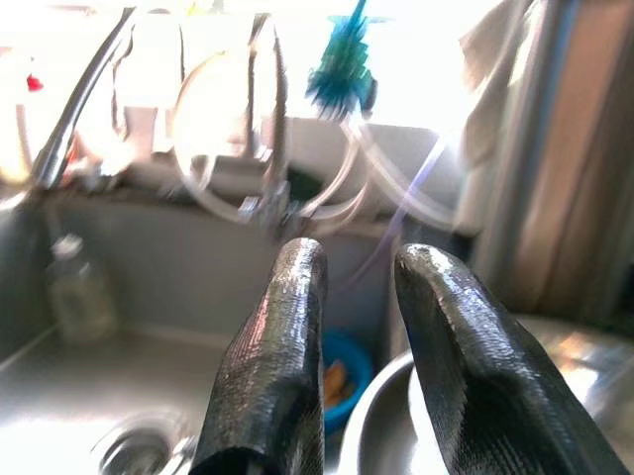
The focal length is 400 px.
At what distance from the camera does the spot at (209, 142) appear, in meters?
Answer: 0.562 m or so.
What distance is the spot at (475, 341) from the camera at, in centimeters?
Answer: It's roughly 6.1 cm from the lens.
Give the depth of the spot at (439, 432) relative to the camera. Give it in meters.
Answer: Somewhere near 0.071 m.
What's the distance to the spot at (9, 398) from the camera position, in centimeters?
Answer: It's about 52.1 cm away.
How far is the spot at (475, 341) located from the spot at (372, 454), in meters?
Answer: About 0.141 m apart.
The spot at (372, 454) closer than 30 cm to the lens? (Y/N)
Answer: Y
